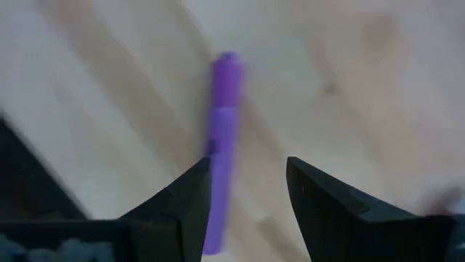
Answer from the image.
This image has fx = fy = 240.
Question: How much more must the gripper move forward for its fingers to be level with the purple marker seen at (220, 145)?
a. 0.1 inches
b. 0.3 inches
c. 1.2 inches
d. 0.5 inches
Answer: c

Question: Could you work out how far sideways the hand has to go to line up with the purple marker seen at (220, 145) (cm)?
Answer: left by 1.7 centimeters

